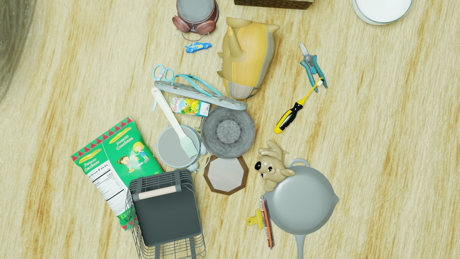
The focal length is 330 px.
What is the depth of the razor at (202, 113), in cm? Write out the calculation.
Opposite edges: (206, 102), (197, 132)
Real span across the view ≈ 8.7 cm
Apparent span = √((206 - 197)² + (132 - 102)²) = 31 px
Distance from the camera = focal length · real span / apparent span = 330 · 8.7 / 31 = 92.6 cm
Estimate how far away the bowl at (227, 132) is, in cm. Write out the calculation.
Opposite edges: (200, 132), (255, 132)
Real span across the view ≈ 15.0 cm
Apparent span = 255 - 200 = 55 px
Distance from the camera = focal length · real span / apparent span = 330 · 15.0 / 55 = 90.0 cm
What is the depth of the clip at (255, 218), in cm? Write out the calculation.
Opposite edges: (259, 209), (259, 229)
Real span across the view ≈ 5.5 cm
Apparent span = 229 - 209 = 20 px
Distance from the camera = focal length · real span / apparent span = 330 · 5.5 / 20 = 90.8 cm
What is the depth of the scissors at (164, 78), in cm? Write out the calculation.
Opposite edges: (173, 72), (152, 110)
Real span across the view ≈ 12.6 cm
Apparent span = √((173 - 152)² + (110 - 72)²) = 43 px
Distance from the camera = focal length · real span / apparent span = 330 · 12.6 / 43 = 96.7 cm
